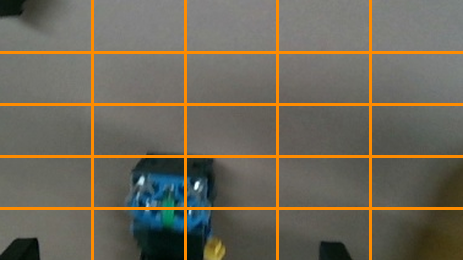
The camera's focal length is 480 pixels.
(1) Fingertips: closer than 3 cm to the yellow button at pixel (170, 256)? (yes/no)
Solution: No.
